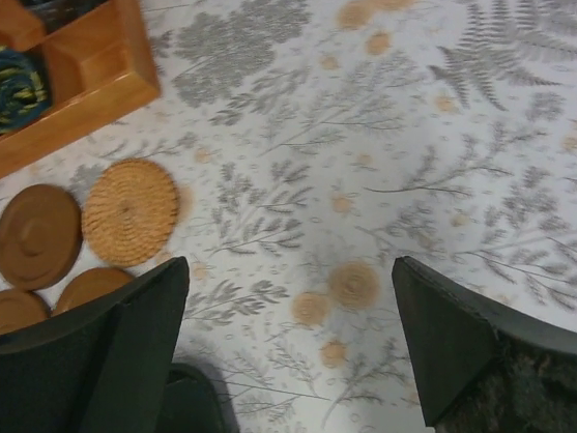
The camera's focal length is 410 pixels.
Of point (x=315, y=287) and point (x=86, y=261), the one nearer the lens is point (x=315, y=287).
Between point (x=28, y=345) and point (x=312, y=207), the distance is 283 mm.
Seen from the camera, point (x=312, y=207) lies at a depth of 343 mm.
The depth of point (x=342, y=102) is 352 mm.
